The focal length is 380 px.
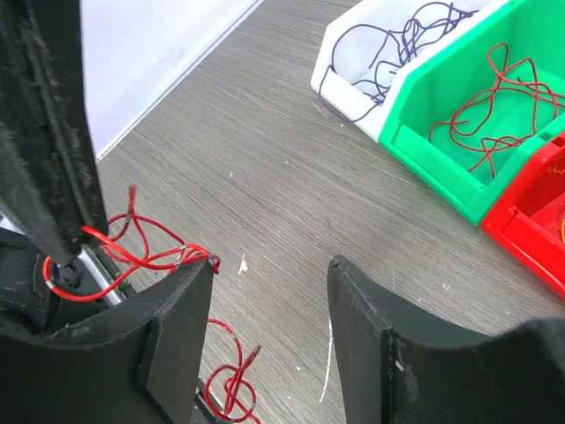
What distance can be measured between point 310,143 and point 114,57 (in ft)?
1.240

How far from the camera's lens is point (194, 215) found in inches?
17.25

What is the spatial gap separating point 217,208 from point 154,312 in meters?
0.350

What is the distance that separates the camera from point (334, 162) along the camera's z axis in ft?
1.328

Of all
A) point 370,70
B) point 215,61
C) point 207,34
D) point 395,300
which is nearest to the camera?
point 395,300

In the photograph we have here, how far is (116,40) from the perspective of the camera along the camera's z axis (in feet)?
1.925

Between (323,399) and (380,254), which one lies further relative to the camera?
(380,254)

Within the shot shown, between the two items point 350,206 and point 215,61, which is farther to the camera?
point 215,61

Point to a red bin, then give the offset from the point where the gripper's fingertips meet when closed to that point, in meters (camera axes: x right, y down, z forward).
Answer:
(550, 256), offset (0.182, 0.009, 0.102)

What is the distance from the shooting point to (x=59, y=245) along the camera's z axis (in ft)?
0.343

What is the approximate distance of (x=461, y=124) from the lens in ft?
1.206

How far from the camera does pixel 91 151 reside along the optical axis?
10.4cm

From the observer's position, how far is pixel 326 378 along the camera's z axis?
30.1 centimetres

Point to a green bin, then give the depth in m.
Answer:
[434, 163], 0.314 m

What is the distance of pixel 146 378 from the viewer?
0.074 meters

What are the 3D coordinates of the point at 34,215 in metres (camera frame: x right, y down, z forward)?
(-0.067, 0.001, 0.101)

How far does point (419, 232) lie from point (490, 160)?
0.288 feet

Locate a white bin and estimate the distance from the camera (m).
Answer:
[347,98], 0.389 m

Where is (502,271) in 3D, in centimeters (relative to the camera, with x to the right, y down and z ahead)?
(17.0, 4.6, 29.5)

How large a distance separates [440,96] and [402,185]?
0.283 feet
